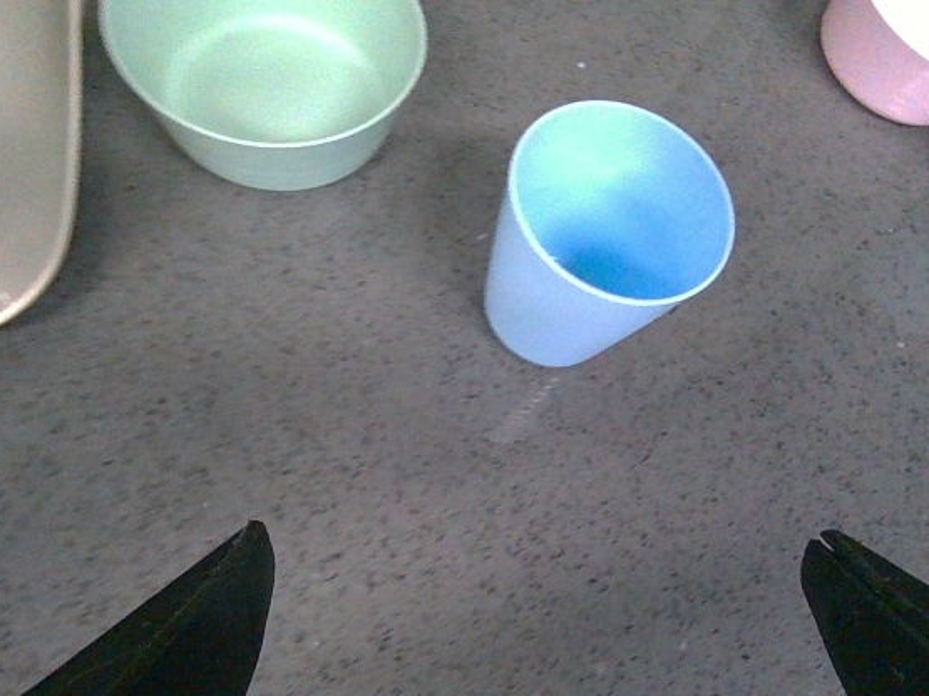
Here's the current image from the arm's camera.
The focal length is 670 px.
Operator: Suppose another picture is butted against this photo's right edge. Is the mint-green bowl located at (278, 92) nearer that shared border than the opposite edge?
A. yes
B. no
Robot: B
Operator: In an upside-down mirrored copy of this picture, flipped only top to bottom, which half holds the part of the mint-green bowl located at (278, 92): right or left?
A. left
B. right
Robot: A
